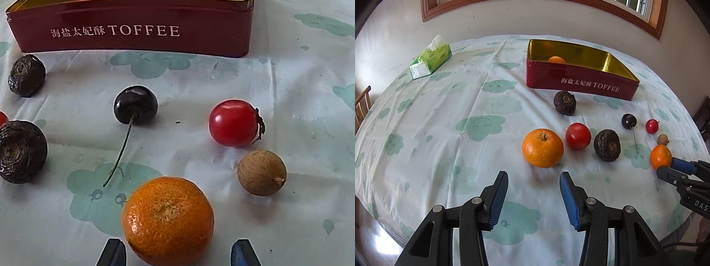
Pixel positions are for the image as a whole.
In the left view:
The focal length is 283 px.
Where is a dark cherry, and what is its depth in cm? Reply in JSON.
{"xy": [135, 104], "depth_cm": 16.7}
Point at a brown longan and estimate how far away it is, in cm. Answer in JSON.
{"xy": [260, 172], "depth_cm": 13.6}
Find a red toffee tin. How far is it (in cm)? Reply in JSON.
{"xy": [134, 36], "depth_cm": 21.3}
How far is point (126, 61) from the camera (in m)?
0.217
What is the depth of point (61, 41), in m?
0.228
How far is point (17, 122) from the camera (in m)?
0.155
